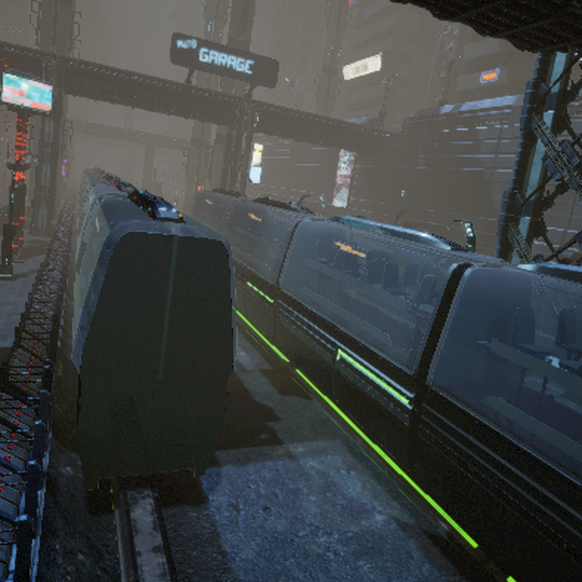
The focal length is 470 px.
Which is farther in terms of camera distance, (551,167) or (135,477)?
(551,167)

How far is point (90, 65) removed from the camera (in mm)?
31446

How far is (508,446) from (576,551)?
1.66 metres

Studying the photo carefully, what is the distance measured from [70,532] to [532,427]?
820 cm

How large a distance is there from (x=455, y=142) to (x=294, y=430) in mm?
27220

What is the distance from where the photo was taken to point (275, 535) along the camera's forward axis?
32.6 feet

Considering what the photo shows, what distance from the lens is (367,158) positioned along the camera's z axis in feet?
144

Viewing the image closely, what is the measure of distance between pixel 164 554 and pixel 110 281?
461 centimetres

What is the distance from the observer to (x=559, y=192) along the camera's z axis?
13031 millimetres

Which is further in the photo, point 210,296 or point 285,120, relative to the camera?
point 285,120

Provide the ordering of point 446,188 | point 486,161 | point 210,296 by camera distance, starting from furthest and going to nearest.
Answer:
point 446,188
point 486,161
point 210,296

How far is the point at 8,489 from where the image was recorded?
25.7 feet

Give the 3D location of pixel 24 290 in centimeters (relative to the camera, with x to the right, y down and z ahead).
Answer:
(-1125, -10, 2009)

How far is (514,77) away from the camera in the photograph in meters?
40.4

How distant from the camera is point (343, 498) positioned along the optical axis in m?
11.4

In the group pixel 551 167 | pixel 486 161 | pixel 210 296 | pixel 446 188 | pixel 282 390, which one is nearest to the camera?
pixel 210 296

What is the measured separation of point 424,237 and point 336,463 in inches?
251

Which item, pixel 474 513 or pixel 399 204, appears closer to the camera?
pixel 474 513

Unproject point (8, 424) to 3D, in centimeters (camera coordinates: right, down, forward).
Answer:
(-536, 250, 919)

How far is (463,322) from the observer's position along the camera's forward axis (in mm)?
9996

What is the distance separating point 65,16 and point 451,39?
1514 inches

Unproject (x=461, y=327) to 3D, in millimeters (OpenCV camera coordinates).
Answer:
(3601, 729, 10011)

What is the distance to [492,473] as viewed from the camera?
8.58 m
